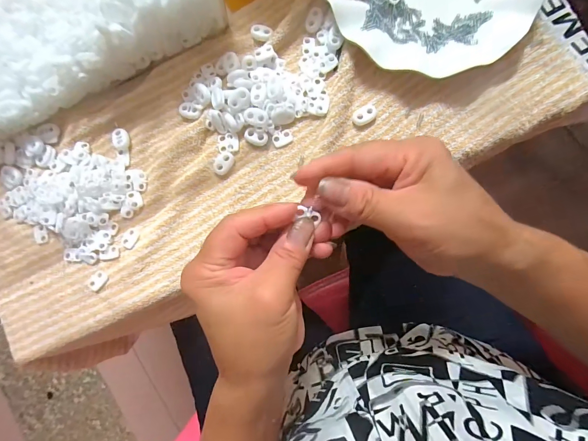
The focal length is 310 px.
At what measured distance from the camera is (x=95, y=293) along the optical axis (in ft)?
0.95

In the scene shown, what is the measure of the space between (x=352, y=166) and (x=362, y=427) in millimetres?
164

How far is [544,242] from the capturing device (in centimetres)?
17.2

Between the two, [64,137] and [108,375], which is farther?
[108,375]

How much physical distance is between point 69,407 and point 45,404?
5.8 cm

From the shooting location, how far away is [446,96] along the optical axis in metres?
0.28

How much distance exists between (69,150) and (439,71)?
1.159 feet

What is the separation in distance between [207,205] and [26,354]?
0.22 meters

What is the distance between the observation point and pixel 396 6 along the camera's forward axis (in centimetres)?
29.2

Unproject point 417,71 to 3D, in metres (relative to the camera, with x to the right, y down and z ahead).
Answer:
(0.108, -0.130, 0.274)

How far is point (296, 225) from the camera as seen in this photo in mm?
194

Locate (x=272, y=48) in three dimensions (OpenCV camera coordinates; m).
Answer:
(-0.020, -0.161, 0.292)

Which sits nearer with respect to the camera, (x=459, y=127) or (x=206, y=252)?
(x=206, y=252)

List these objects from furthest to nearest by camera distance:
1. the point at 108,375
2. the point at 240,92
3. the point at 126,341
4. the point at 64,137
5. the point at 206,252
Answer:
the point at 108,375 → the point at 126,341 → the point at 64,137 → the point at 240,92 → the point at 206,252

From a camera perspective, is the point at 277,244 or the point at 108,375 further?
the point at 108,375

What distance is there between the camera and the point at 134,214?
0.30m

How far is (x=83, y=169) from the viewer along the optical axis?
0.973ft

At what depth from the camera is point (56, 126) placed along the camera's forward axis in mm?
310

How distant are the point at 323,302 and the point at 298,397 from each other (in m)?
0.18

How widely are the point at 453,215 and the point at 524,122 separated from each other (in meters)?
0.20

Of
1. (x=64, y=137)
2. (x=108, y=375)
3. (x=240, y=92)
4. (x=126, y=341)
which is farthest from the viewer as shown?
(x=108, y=375)

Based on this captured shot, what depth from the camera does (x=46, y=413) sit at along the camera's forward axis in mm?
785

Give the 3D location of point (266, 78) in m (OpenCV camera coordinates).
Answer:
(-0.025, -0.130, 0.285)
